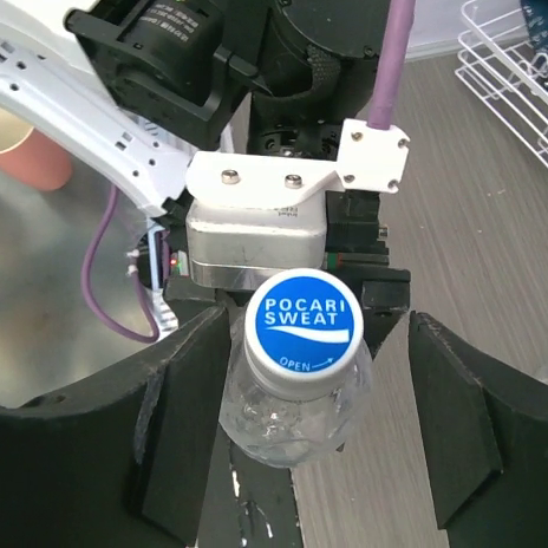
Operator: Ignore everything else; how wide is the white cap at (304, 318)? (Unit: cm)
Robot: ~2.7 cm
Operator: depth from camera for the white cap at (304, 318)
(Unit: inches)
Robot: ~4.2 in
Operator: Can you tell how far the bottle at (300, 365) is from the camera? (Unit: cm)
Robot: ~10.3 cm
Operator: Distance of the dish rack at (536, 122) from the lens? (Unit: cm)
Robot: ~63.4 cm
